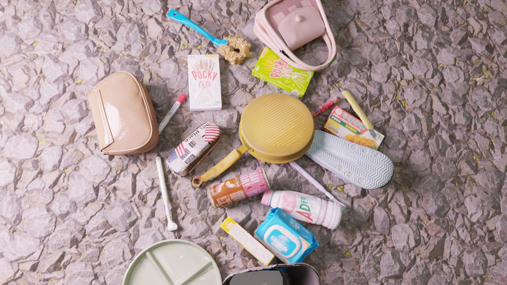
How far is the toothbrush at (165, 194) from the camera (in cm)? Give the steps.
Edges: (159, 156), (173, 231)
Actual size across the view: about 18.8 cm
Size in pixels = sqrt((173 - 159)^2 + (231 - 156)^2) = 76 px
Focal length: about 360 px
Distance from the camera = focal length * actual size / size in pixels = 360 * 18.8 / 76 = 89.1 cm
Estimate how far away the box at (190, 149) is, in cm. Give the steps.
Edges: (217, 125), (171, 171)
Actual size across the view: about 16.4 cm
Size in pixels = sqrt((217 - 171)^2 + (171 - 125)^2) = 65 px
Distance from the camera = focal length * actual size / size in pixels = 360 * 16.4 / 65 = 90.8 cm
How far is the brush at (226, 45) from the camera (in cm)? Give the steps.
Edges: (170, 9), (242, 62)
Actual size across the view: about 24.7 cm
Size in pixels = sqrt((242 - 170)^2 + (62 - 9)^2) = 89 px
Distance from the camera = focal length * actual size / size in pixels = 360 * 24.7 / 89 = 99.9 cm
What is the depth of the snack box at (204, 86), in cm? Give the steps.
Edges: (203, 54), (205, 110)
Actual size across the view: about 15.1 cm
Size in pixels = sqrt((205 - 203)^2 + (110 - 54)^2) = 56 px
Distance from the camera = focal length * actual size / size in pixels = 360 * 15.1 / 56 = 97.1 cm
